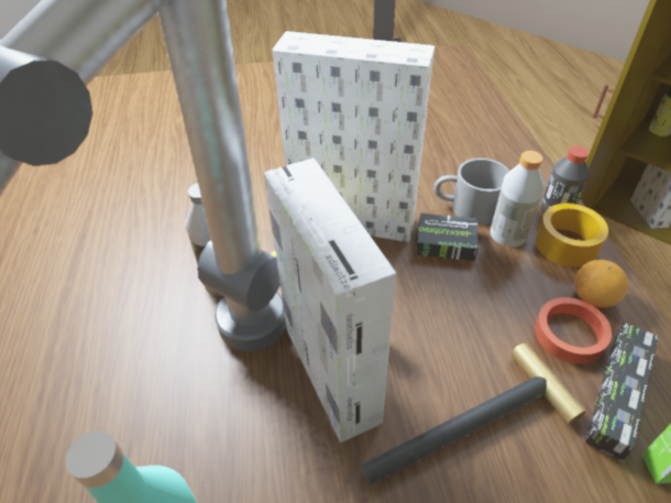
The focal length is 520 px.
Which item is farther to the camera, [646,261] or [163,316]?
[646,261]

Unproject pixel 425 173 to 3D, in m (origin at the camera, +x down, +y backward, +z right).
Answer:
(-0.150, -1.007, 0.173)

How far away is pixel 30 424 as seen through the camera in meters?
0.67

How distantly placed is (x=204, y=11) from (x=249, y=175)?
0.18 meters

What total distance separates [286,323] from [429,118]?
62.1 cm

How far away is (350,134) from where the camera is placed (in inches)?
29.76

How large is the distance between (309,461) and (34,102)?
474 mm

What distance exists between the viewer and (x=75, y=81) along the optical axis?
382 millimetres

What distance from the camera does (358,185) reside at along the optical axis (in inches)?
32.24

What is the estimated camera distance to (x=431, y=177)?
997 mm

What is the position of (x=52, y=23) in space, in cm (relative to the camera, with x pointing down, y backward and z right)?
(-15.9, -36.8, -19.8)

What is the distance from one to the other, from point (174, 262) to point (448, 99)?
2.354 feet

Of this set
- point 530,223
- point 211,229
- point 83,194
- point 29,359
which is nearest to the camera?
point 211,229

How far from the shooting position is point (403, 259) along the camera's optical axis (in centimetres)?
85.2

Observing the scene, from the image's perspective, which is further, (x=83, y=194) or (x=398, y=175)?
(x=83, y=194)

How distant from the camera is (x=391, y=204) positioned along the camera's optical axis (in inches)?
32.64

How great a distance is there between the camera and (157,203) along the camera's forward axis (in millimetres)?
962
